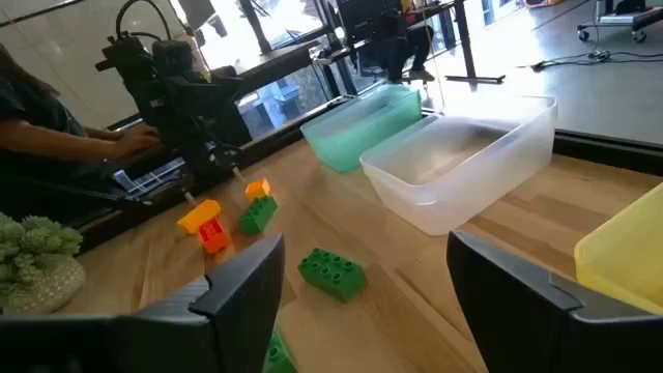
(1) How far is the teal bin near (x=383, y=112) displaced sideways from the gripper fingers, in mm?
Solution: right by 60 millimetres
(2) To point my fingers straight at the green block near (x=329, y=273), up or down in my image?
Solution: down
(3) Robot self-check: advance 50 millimetres in gripper direction; still short of the yellow bin near (x=620, y=250)? Answer yes or no.
Solution: yes
(4) Where along the depth axis is the green block near (x=329, y=273), counting from the camera, in mm?
Solution: roughly 313 millimetres
(5) Give the two-axis move, ignoring depth, that centers the gripper on the yellow bin near (x=620, y=250). I need it in mm.
Solution: right by 155 millimetres, then down by 48 millimetres
(6) find the forward offset of the teal bin near (x=383, y=112) from the fingertips along the approach axis
I need it in mm.
Solution: roughly 440 millimetres
